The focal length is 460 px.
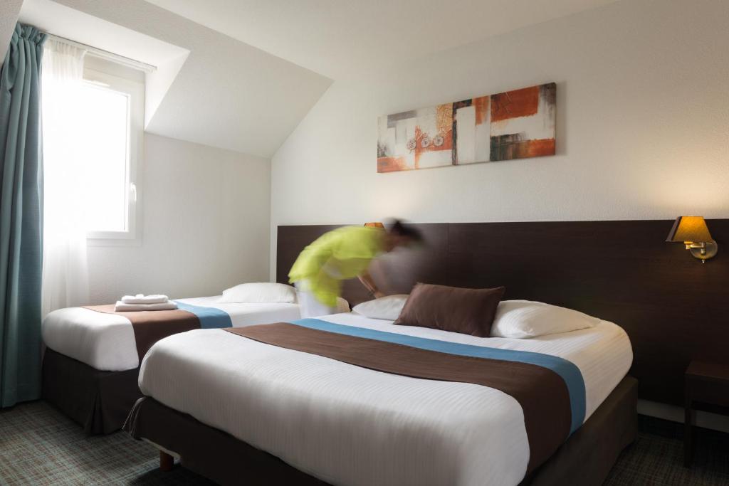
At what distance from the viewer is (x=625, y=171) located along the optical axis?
2.86m

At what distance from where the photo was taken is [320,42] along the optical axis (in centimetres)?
353

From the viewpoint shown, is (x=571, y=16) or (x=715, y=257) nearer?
(x=715, y=257)

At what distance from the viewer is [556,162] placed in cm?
311

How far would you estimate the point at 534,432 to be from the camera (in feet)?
4.89

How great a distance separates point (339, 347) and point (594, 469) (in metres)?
1.21

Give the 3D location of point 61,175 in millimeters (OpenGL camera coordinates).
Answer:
(-2212, 494, -3354)

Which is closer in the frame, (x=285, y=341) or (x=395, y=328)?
(x=285, y=341)

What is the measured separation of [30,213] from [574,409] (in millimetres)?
3438

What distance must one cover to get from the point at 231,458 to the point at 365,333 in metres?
1.06

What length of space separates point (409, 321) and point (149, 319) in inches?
65.0

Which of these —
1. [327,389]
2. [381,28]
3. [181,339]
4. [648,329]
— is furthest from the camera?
[381,28]

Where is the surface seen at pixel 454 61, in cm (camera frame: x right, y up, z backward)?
(70, 142, -359)

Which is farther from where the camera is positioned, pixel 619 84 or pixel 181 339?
pixel 619 84

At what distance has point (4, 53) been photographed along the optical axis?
9.61 feet

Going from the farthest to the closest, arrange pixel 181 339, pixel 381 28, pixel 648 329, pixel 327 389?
pixel 381 28 > pixel 648 329 > pixel 181 339 > pixel 327 389

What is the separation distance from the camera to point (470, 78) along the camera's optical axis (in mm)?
3500

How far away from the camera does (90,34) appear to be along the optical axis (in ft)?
10.9

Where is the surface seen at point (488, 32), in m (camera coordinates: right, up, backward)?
(0.90, 1.53, -3.33)

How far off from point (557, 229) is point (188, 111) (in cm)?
318

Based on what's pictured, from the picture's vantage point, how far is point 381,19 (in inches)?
124

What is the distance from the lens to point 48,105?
3293 mm

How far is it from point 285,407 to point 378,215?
2.63 metres
